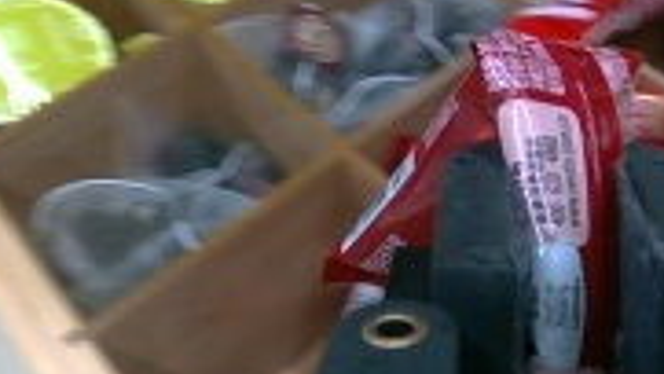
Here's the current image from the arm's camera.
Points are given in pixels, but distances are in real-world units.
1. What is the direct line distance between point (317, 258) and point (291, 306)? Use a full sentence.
Measured point to point, point (317, 258) and point (291, 306) are 1.5cm apart.
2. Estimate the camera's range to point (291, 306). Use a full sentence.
Looking through the camera, point (291, 306) is about 21.2cm away.
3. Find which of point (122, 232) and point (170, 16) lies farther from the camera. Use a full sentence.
Depth comparison of point (122, 232) and point (170, 16): the farther is point (170, 16).
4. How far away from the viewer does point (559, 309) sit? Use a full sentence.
Looking through the camera, point (559, 309) is about 8.4cm away.
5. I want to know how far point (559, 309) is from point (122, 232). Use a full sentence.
distance from point (559, 309) to point (122, 232) is roughly 15.0cm
